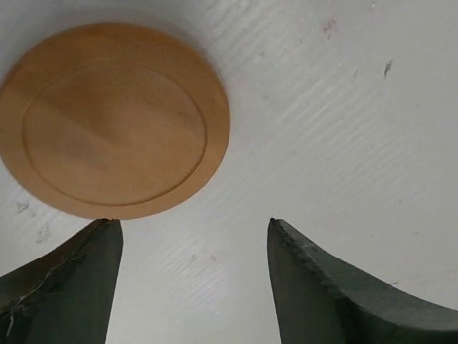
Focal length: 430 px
How far does the TCP still need to travel forward to reach the level of the round brown coaster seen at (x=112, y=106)? In cm, please. Answer: 4.5cm
Quick one: is the round brown coaster leftward of the tool tip? Return a boolean. Answer: true
